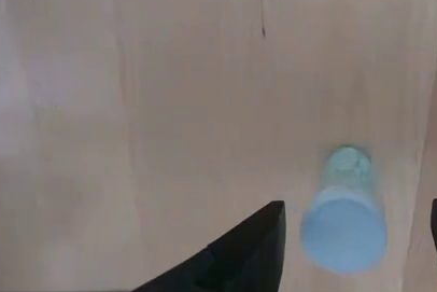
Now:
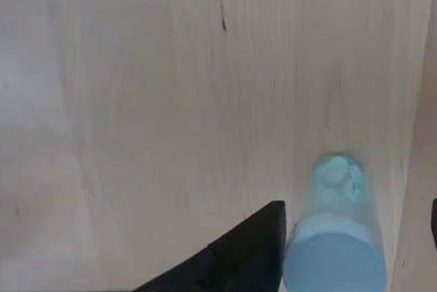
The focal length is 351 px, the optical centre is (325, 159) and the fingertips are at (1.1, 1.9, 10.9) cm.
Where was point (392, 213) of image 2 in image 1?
[404, 204]
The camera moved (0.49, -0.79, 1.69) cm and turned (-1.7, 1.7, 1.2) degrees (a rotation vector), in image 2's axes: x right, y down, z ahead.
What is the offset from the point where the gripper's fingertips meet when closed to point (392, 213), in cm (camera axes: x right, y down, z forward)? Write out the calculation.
Match in image 1: (404, 204)
Lens distortion: small
Corrected for the turn = (404, 204) rotated by (1.7, -1.7, -1.2) degrees = (394, 192)
Disparity in y = 192 - 213 = -21 px
Pixels from centre = 192 - 159 = 33 px
Depth = (focal length * move down - pixels from centre * move ahead) / disparity = (351 * (-0.79) - 33 * 1.69) / (-21) = (-277.29 - 55.77) / (-21) = -333.06 / (-21) = 15.9 cm
Right of the camera = (x - centre x) * depth / focal length = (392 - 325) * 15.9 / 351 = 3.0 cm
Down from the camera = (y - centre y) * depth / focal length = (213 - 159) * 15.9 / 351 = 2.4 cm
From the fingertips = (right, down, depth) - fingertips = (3.0, 2.4, 15.9) - (1.1, 1.9, 10.9) = (1.9, 0.5, 5.0) cm
Between the fingers? no
